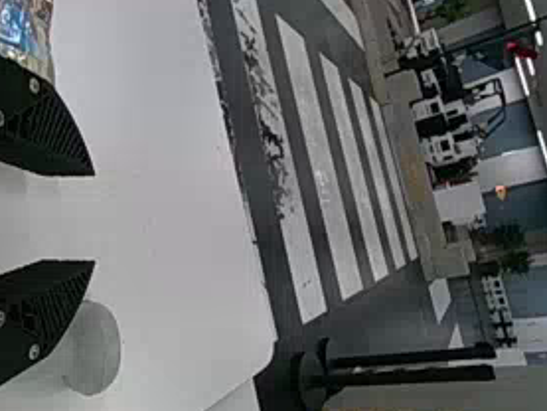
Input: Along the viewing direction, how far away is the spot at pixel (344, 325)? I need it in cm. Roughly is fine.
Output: Depth: 304 centimeters.
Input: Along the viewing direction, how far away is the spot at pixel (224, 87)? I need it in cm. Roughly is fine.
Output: Depth: 233 centimeters.
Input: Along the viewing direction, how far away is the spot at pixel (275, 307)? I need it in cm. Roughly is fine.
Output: Depth: 224 centimeters.
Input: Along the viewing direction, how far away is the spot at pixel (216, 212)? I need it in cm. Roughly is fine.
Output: Depth: 58 centimeters.
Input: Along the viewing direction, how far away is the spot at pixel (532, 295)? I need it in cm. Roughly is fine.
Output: Depth: 1270 centimeters.
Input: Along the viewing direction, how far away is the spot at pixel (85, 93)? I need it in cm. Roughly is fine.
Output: Depth: 43 centimeters.
